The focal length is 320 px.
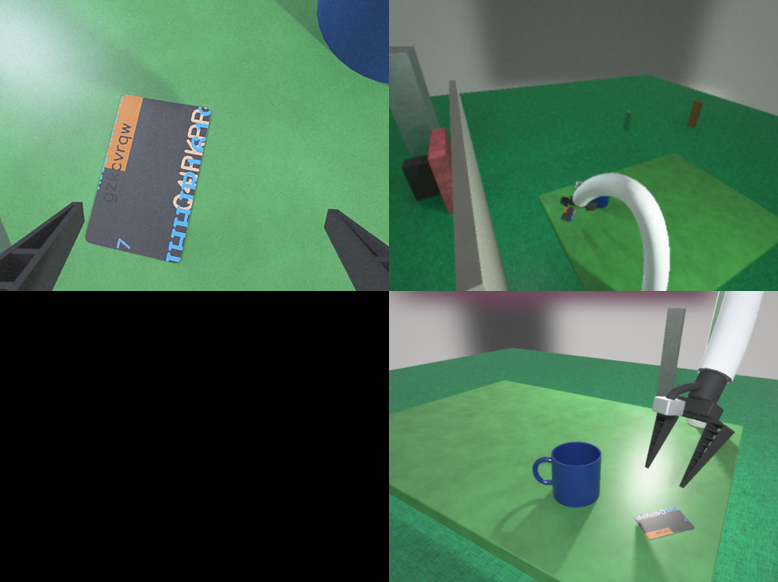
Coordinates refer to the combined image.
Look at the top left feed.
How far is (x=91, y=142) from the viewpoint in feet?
0.61

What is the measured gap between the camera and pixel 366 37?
0.485 ft

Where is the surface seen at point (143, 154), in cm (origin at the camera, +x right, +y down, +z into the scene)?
(-2.9, 0.5, 18.1)

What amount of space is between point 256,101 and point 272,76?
1.8cm

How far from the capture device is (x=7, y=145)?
7.62 inches

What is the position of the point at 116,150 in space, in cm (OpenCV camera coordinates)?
(-4.4, 0.3, 18.3)

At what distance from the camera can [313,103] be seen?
0.572 feet

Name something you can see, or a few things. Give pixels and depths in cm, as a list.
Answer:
- card (149, 178): 17.7 cm

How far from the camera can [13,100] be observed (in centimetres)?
19.9

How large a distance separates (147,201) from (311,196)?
0.09 metres

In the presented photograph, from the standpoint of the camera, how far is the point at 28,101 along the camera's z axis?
0.648 ft

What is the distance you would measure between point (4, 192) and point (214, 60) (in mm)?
144

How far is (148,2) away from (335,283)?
19.1 cm

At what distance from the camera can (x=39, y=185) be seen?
0.19 metres

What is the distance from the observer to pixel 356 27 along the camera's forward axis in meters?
0.15
